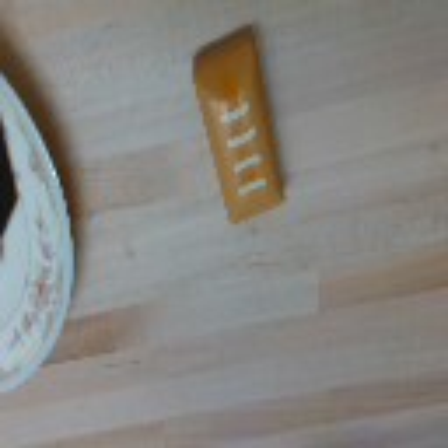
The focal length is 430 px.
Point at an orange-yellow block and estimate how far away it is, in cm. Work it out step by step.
Pixel: (239, 124)
Edge pixels: (207, 131), (269, 119)
Apparent size = sqrt((269 - 207)^2 + (131 - 119)^2) = 63 px
Real size: about 4.4 cm
Depth = focal length * real size / apparent size = 430 * 4.4 / 63 = 30.0 cm
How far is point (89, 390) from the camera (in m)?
0.404
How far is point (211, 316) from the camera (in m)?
0.377
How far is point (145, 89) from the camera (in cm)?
31.3
